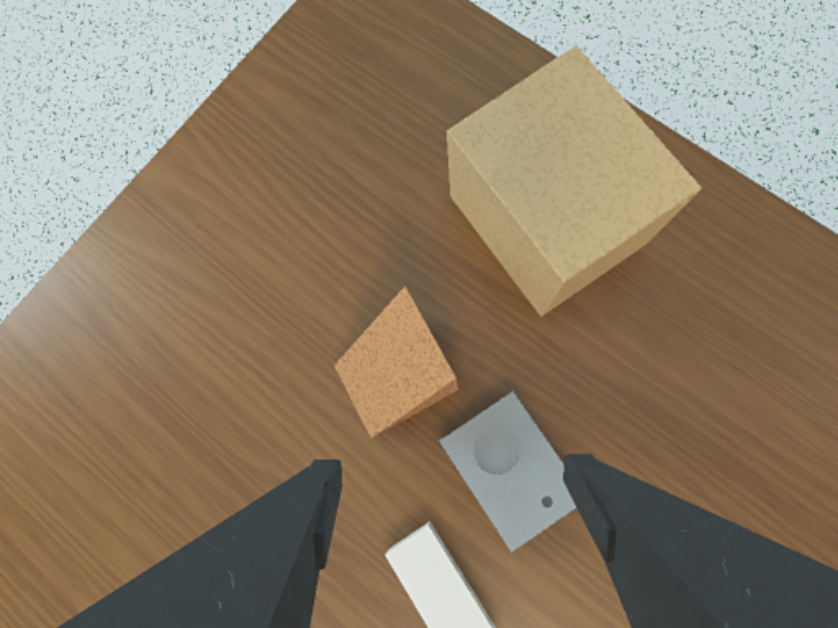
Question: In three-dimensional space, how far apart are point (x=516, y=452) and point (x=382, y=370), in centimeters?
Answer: 8.1 cm

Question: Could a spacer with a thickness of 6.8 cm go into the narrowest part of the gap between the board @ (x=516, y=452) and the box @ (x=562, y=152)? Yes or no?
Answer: no

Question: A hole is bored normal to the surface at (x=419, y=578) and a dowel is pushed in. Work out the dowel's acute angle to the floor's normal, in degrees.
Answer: 0°

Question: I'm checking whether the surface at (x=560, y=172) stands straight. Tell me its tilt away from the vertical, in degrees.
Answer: 90°

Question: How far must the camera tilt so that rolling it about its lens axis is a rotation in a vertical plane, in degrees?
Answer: 78°

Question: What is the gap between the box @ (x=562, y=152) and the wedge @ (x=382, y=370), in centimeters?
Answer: 5.6 cm

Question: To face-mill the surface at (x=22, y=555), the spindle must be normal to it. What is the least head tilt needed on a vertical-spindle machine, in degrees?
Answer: 0°

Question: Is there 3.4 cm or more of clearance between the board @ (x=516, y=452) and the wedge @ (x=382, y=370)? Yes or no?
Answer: no

